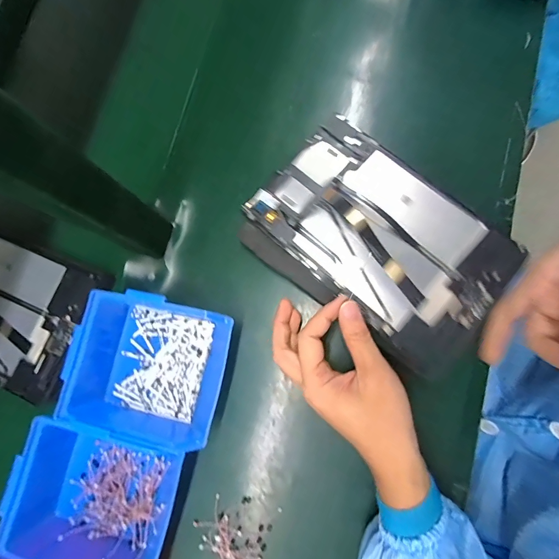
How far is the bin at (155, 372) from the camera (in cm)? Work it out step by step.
Opposite edges: (68, 350), (220, 390)
Real span: about 15.4 cm
Apparent span = sqrt((220 - 68)^2 + (390 - 350)^2) = 157 px
Focal length: about 330 px
Depth = focal length * real span / apparent span = 330 * 15.4 / 157 = 32.4 cm
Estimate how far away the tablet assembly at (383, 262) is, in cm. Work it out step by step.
Opposite edges: (275, 171), (483, 322)
Real span: about 25.7 cm
Apparent span = sqrt((483 - 275)^2 + (322 - 171)^2) = 257 px
Depth = focal length * real span / apparent span = 330 * 25.7 / 257 = 33.0 cm
